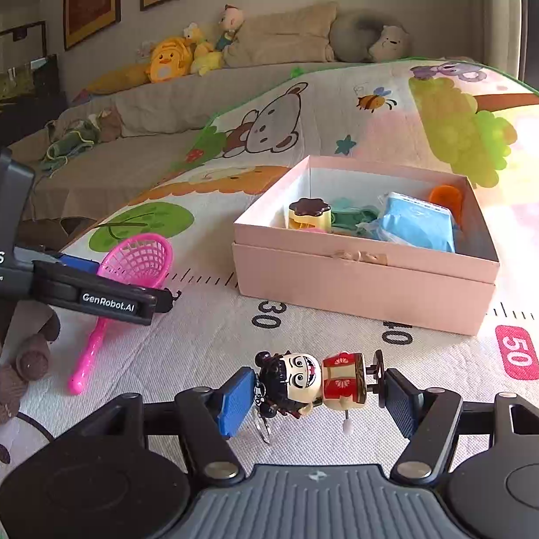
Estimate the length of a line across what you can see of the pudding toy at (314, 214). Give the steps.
Physical span: about 4.2 cm
Edge pixels: (288, 212), (331, 216)
Apparent span = sqrt((331 - 288)^2 + (216 - 212)^2) = 43 px
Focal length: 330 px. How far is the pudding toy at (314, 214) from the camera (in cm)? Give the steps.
Distance from the camera = focal length * physical span / apparent span = 330 * 4.2 / 43 = 32.2 cm
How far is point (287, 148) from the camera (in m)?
0.65
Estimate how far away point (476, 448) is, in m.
0.16
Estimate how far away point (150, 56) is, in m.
1.27
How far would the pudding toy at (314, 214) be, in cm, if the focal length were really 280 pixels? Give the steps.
Distance from the camera = focal length * physical span / apparent span = 280 * 4.2 / 43 = 27.3 cm
